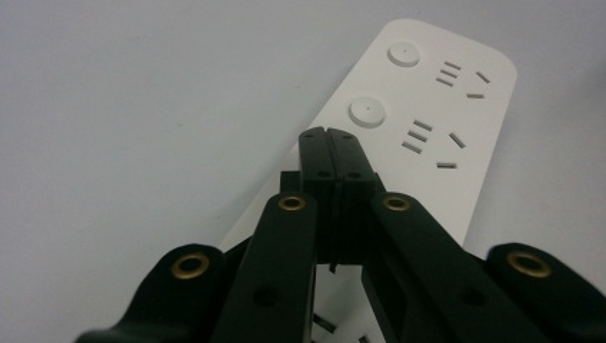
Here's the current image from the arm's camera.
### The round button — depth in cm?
12.6 centimeters

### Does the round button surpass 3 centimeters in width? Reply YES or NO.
NO

